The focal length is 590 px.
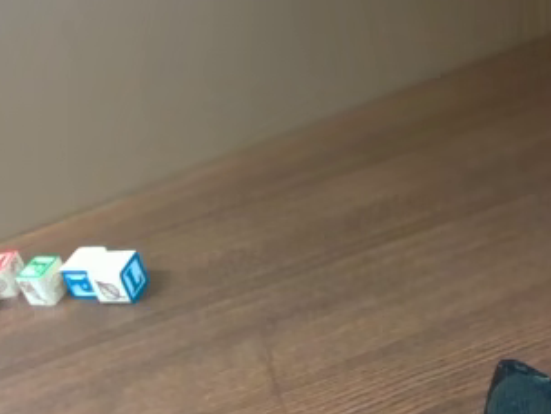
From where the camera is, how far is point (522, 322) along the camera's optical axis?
34.5 cm

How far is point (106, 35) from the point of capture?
54.9cm

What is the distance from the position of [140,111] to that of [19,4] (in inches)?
6.12

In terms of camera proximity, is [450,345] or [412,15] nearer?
[450,345]

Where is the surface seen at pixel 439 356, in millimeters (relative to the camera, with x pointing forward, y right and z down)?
(339, 88, 81)

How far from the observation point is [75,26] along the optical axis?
0.537 metres

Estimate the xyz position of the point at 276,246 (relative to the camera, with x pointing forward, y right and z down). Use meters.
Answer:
(0.469, -0.001, 0.030)

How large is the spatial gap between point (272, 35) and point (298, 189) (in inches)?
6.86

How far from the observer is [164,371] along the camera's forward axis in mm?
379

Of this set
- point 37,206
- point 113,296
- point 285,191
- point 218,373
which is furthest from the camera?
point 37,206

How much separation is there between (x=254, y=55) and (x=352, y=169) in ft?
0.536

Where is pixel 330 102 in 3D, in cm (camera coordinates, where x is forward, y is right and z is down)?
(64.9, 5.8, -11.5)

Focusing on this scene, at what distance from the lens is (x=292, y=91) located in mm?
631

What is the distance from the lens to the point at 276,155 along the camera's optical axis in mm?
609

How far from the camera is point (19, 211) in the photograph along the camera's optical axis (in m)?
0.599

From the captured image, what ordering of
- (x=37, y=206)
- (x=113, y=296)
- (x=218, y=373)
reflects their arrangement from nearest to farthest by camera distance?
(x=218, y=373)
(x=113, y=296)
(x=37, y=206)

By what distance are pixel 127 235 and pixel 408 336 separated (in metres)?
0.291

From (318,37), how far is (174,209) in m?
0.234

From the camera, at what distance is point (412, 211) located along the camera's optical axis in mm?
462

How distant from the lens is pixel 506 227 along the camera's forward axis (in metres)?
0.418

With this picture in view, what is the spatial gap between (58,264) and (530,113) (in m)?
0.430

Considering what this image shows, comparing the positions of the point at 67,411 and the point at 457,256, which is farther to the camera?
the point at 457,256

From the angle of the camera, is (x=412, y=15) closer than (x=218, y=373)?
No
